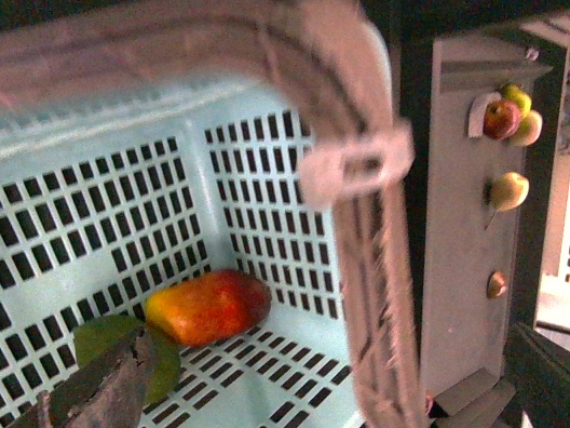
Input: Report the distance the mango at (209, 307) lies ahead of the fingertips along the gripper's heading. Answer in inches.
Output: The mango at (209, 307) is 8.7 in ahead.
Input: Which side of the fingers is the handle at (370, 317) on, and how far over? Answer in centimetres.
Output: It's 1.0 cm to the right.
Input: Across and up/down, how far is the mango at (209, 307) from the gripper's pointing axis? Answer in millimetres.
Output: Move the gripper 74 mm to the left and 157 mm down.
